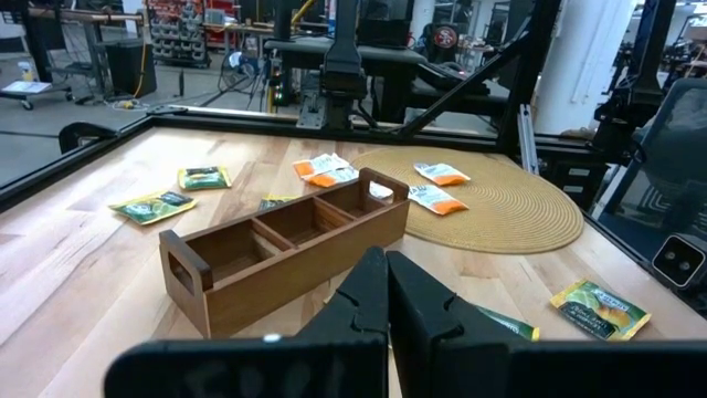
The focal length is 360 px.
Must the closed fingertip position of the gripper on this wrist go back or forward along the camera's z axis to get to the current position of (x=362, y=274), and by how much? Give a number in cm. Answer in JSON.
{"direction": "back", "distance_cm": 2.4}

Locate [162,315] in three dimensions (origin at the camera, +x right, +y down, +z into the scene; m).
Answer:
(-0.153, 0.089, 0.281)

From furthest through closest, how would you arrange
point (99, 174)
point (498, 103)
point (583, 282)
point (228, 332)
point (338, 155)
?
point (498, 103)
point (338, 155)
point (99, 174)
point (583, 282)
point (228, 332)

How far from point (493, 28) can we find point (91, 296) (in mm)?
3455

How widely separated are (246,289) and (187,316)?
0.061 meters

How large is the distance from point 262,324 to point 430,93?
72.6 cm

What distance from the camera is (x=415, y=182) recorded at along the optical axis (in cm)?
57.1

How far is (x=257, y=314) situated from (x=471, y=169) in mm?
492

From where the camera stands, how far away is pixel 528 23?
2.196 ft

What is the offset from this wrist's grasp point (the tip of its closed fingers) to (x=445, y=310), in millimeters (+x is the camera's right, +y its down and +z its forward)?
(7, 1, -41)

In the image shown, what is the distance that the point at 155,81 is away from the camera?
3.515 metres

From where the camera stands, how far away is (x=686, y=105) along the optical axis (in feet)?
2.517

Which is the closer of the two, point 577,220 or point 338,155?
point 577,220

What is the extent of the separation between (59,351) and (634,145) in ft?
3.424

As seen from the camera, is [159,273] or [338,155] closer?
[159,273]

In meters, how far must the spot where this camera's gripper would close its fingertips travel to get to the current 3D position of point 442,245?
0.316

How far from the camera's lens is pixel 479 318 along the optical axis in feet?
0.213

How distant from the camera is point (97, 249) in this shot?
0.346 m

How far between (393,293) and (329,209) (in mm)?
294

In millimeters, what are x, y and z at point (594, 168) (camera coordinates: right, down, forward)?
(606, -89, 902)

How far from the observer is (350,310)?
0.067 meters

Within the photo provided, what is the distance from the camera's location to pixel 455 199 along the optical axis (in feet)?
1.742

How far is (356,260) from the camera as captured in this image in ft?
1.186

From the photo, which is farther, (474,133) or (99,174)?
(474,133)

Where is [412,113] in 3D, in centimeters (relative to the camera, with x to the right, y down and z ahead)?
(13.8, -22.2, 88.1)

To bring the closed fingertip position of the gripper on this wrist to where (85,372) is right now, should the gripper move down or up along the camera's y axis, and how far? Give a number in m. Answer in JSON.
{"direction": "down", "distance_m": 0.092}

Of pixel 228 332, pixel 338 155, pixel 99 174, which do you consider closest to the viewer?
pixel 228 332
